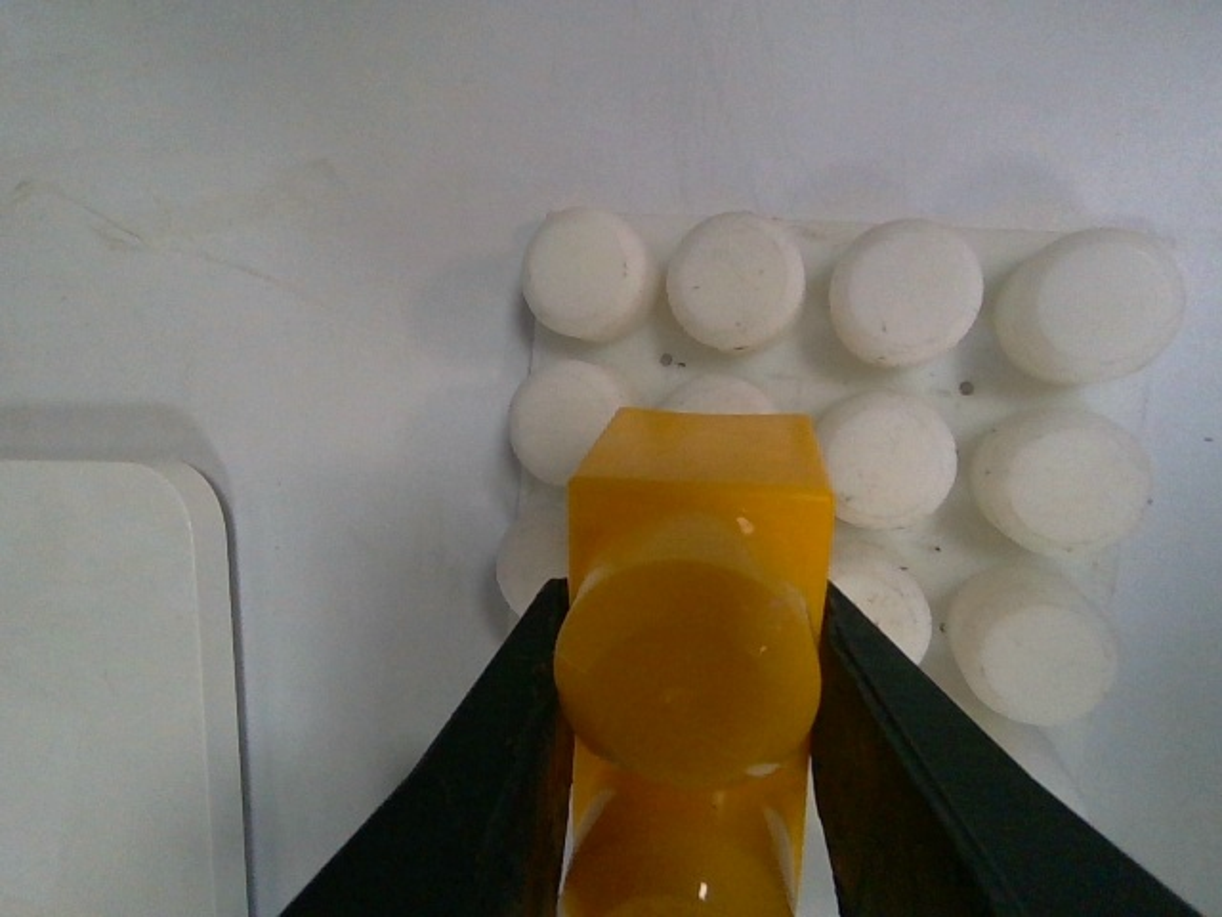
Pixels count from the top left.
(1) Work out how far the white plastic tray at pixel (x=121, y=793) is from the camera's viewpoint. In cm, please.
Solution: 20.9 cm.
